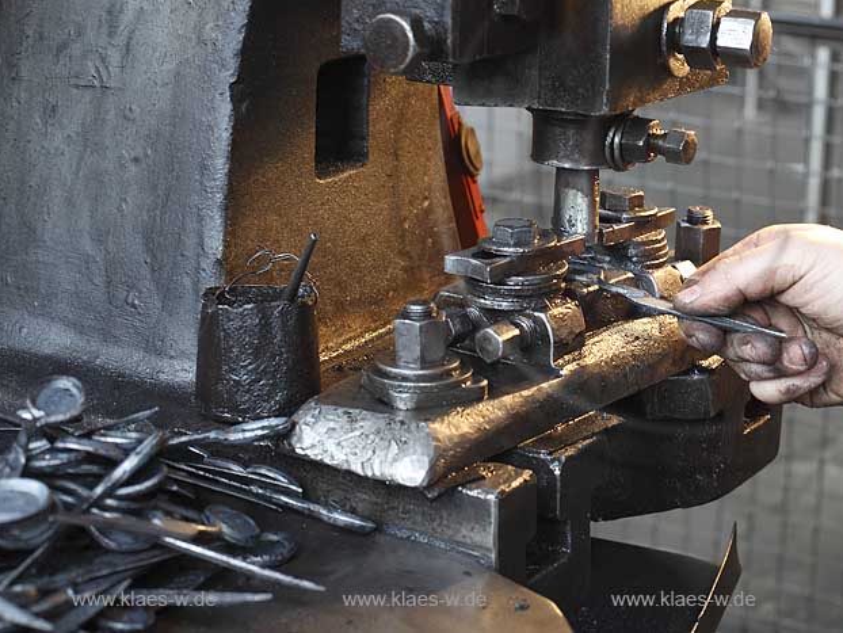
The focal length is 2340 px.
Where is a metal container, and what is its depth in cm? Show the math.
Position in the image: (256, 353)
Edge pixels: (235, 420), (275, 286)
Size in the image = sqrt((275 - 235)^2 + (420 - 286)^2) = 140 px
True size: about 7.0 cm
Distance = focal length * true size / size in the image = 2340 * 7.0 / 140 = 117.0 cm
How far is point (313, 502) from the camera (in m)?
1.133
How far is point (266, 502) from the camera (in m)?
1.128
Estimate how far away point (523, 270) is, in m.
1.209
